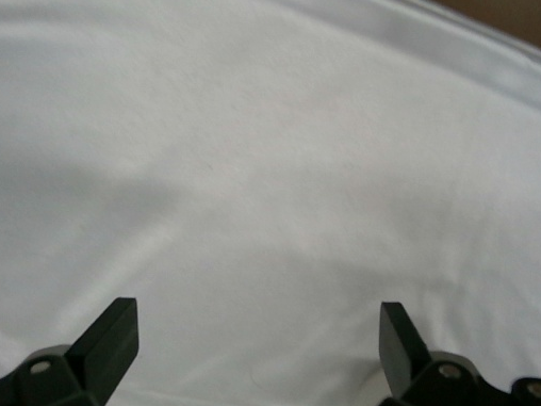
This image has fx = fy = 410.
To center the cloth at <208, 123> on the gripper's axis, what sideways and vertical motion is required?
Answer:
1.8 in left and 3.1 in up.
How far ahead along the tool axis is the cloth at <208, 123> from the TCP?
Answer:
Around 5.8 in.
